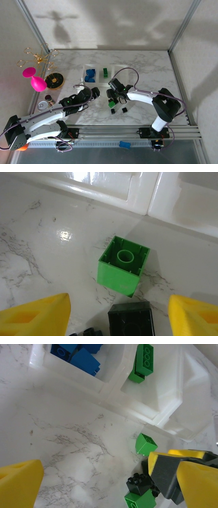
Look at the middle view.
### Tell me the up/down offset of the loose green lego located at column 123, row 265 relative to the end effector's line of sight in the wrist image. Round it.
up by 0.01 m

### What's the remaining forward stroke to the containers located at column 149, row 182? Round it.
~0.03 m

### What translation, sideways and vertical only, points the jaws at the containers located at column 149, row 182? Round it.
right by 0.02 m and up by 0.06 m

